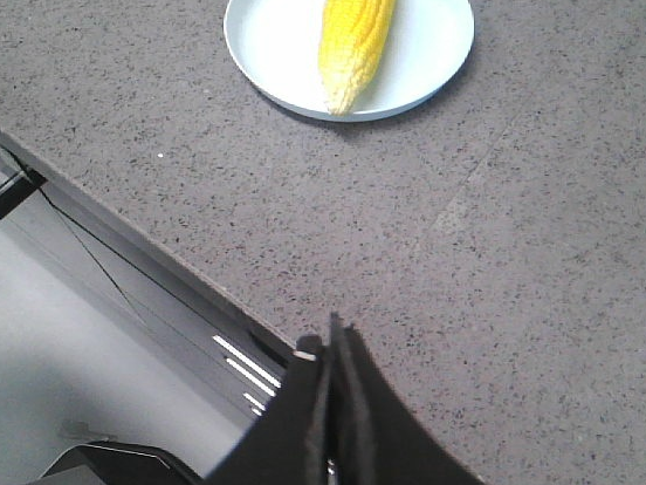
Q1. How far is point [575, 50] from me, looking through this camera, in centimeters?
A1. approximately 43.4 cm

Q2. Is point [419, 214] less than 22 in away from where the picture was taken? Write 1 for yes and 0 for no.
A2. 1

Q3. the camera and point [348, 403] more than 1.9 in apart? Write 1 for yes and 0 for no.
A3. 1

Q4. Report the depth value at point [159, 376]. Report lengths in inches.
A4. approximately 46.1 in

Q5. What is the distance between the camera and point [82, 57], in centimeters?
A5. approximately 43.3 cm

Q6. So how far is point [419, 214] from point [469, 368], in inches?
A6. approximately 3.9 in

